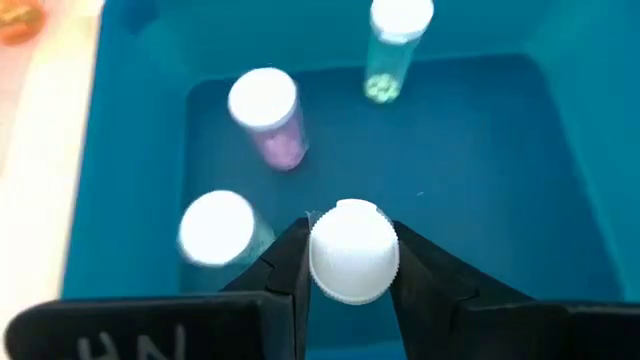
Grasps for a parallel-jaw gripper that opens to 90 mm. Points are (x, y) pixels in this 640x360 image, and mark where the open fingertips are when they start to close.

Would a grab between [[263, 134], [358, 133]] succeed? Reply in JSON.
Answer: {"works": false, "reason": "finger_hits_object"}

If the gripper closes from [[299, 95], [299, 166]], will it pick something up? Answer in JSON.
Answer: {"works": true}

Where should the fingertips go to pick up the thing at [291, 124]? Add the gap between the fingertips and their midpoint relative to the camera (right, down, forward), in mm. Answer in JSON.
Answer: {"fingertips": [[224, 146], [321, 114]], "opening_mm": 50, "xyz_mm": [-24, -26, 160]}

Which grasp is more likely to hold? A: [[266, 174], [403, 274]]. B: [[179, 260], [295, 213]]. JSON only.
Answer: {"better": "B", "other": "slips"}

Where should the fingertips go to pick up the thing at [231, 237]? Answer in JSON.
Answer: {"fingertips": [[207, 292], [269, 193]]}

